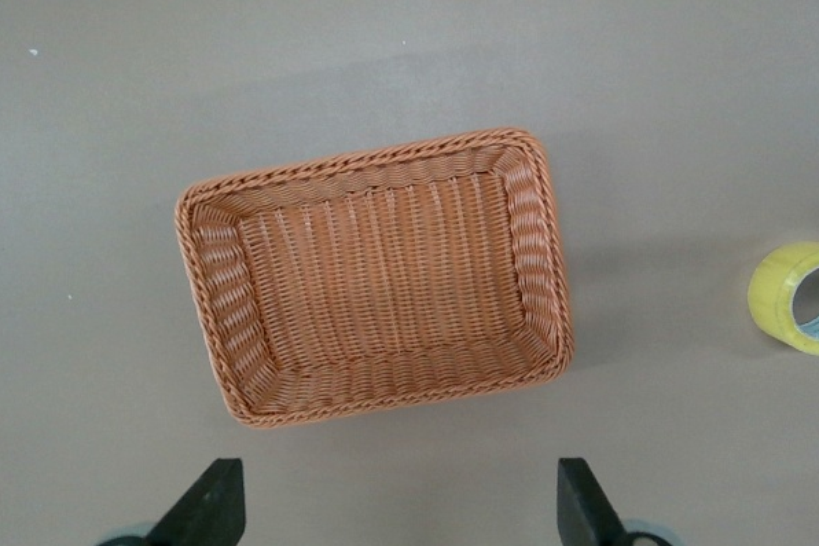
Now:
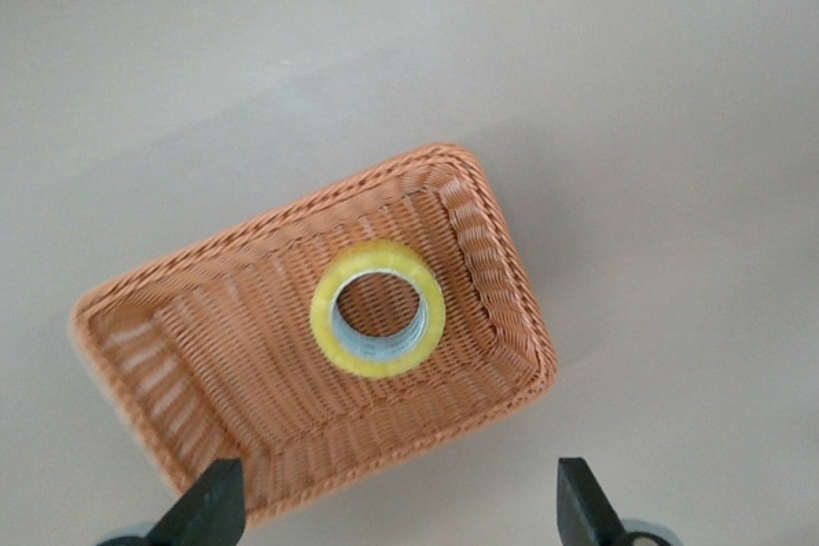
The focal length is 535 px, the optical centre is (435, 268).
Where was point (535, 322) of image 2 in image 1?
[562, 308]
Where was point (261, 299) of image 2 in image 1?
[329, 233]
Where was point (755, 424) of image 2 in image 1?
[751, 474]
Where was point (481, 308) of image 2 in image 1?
[516, 290]
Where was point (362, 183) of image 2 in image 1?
[441, 147]
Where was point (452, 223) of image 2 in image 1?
[509, 207]
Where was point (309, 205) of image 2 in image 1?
[393, 155]
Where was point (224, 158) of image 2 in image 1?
[331, 106]
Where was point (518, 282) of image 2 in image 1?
[556, 267]
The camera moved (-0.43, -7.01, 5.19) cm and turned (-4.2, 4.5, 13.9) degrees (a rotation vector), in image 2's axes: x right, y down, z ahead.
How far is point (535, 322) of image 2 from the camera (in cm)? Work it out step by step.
In image 1: (562, 308)
Lens distortion: small
Without the rotation = (562, 308) rotated by (4.2, -4.5, -13.9) degrees = (520, 243)
Shift in y = 243 − 322 = -79 px
Pixels from centre = 243 − 268 = -25 px
Depth = (focal length × move down − pixels from centre × move ahead) ÷ shift = (535 × (-7.01) − (-25) × 5.19) ÷ (-79) = (-3750.35 − (-129.75)) ÷ (-79) = -3620.6 ÷ (-79) = 45.8 cm
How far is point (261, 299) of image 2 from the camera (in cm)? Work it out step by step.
In image 1: (329, 233)
Lens distortion: small
Without the rotation = (329, 233) rotated by (4.2, -4.5, -13.9) degrees = (274, 225)
Shift in y = 225 − 299 = -74 px
Pixels from centre = 225 − 268 = -43 px
Depth = (focal length × move down − pixels from centre × move ahead) ÷ shift = (535 × (-7.01) − (-43) × 5.19) ÷ (-74) = (-3750.35 − (-223.17)) ÷ (-74) = -3527.18 ÷ (-74) = 47.7 cm
